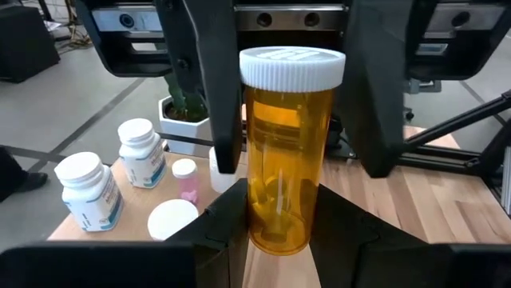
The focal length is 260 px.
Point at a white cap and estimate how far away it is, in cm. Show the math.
Pixel: (291, 69)
Edge pixels: (240, 69), (343, 69)
Size in the image = 343 - 240 = 103 px
Physical size ≈ 2.7 cm
Depth = focal length * physical size / size in the image = 260 * 2.7 / 103 = 6.8 cm
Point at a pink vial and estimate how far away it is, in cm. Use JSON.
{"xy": [184, 166], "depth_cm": 30.2}
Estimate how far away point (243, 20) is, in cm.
11.3
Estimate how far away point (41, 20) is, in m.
2.69
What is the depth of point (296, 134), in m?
0.07
